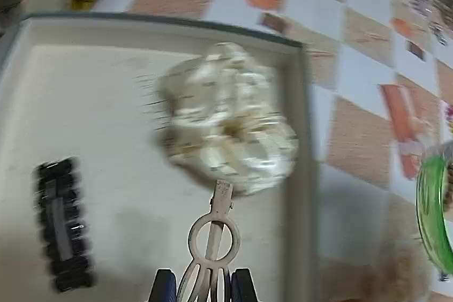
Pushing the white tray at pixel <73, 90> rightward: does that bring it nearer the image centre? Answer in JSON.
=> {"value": "yes"}
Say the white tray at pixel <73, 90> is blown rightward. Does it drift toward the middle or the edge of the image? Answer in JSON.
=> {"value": "the middle"}
